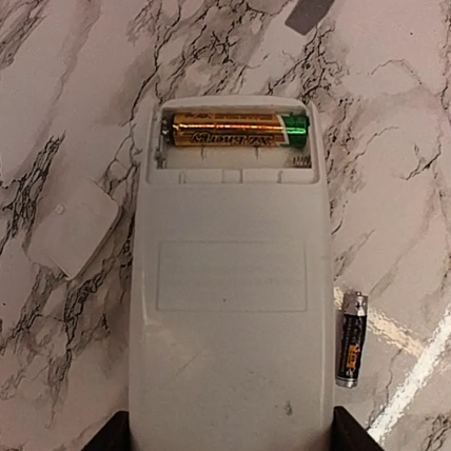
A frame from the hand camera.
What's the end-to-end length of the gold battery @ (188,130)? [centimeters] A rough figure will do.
4 centimeters
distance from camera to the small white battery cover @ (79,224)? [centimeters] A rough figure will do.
18 centimeters
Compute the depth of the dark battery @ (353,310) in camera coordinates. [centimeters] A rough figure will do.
15 centimeters
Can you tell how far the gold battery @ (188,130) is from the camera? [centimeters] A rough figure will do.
11 centimeters
